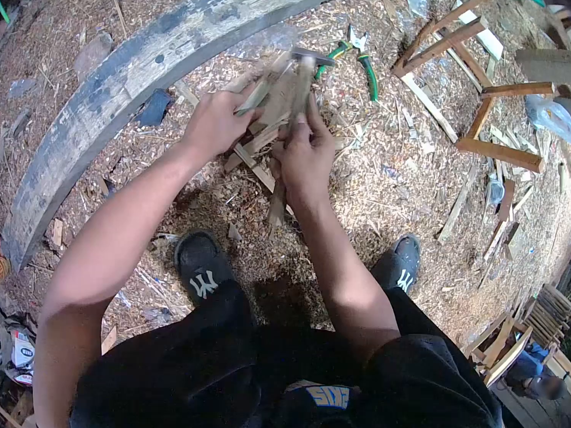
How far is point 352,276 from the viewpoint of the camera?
11.63 inches

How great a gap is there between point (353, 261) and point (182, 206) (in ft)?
1.06

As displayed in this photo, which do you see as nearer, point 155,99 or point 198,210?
point 155,99

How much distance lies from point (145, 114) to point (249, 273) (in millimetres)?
381

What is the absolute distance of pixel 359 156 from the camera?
16.80 inches

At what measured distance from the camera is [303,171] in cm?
27.6

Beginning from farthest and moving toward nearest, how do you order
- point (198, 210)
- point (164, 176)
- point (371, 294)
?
1. point (198, 210)
2. point (371, 294)
3. point (164, 176)

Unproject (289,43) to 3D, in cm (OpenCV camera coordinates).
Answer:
(1.1, -31.1, 34.6)

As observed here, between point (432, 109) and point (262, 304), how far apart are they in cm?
59.0

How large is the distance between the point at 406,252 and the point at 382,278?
3.21 inches

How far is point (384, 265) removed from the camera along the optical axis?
50.2 cm

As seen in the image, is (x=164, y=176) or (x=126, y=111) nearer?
(x=164, y=176)

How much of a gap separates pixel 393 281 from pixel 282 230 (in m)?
0.28

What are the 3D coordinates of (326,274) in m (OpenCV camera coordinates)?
(0.055, 0.081, 0.304)

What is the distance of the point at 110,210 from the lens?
200 millimetres

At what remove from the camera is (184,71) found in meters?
0.33

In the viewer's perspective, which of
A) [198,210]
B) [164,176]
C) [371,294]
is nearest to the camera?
[164,176]

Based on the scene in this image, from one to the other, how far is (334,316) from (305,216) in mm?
155

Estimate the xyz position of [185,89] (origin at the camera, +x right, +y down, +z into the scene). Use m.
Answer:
(-0.176, -0.225, 0.351)

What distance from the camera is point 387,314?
298 mm

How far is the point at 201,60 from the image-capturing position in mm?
329

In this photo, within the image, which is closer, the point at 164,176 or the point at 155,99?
the point at 164,176

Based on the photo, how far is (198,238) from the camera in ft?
1.45
